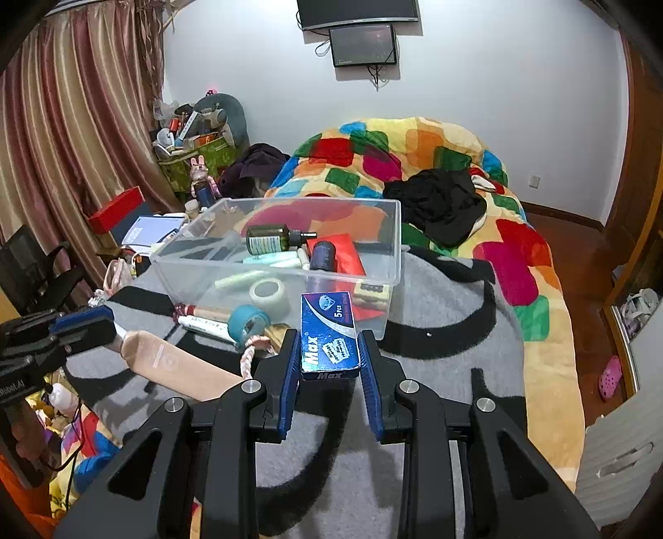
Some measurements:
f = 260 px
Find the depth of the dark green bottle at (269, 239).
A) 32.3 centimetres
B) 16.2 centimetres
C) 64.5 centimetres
A) 32.3 centimetres
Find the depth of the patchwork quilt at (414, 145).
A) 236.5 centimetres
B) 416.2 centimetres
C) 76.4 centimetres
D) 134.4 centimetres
C) 76.4 centimetres
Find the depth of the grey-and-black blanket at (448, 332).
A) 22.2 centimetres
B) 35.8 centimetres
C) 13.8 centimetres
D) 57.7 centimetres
A) 22.2 centimetres
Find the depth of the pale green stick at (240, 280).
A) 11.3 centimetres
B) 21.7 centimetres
B) 21.7 centimetres
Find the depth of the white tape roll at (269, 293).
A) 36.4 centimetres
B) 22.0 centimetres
B) 22.0 centimetres
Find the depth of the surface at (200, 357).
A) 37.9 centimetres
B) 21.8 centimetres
B) 21.8 centimetres
